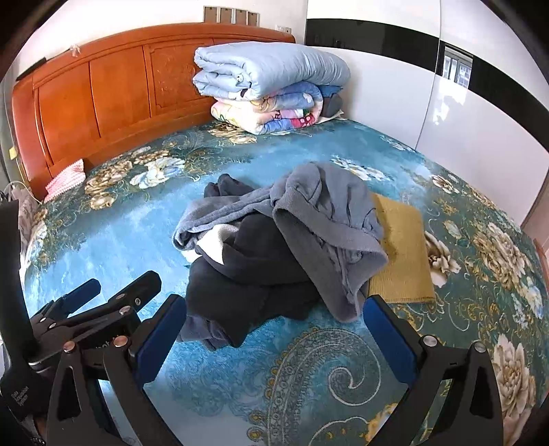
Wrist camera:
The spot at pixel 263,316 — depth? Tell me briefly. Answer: The distance from the camera to the spot at pixel 263,316 is 237 millimetres.
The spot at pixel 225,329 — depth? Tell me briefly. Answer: The distance from the camera to the spot at pixel 225,329 is 202 millimetres.
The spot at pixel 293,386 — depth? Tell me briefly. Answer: The distance from the camera to the spot at pixel 293,386 is 211 millimetres.
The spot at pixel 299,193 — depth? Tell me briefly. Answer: The distance from the camera to the spot at pixel 299,193 is 262 millimetres.
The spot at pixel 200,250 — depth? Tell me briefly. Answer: The distance from the camera to the spot at pixel 200,250 is 268 millimetres.
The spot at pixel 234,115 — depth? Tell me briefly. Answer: The distance from the camera to the spot at pixel 234,115 is 840 millimetres.
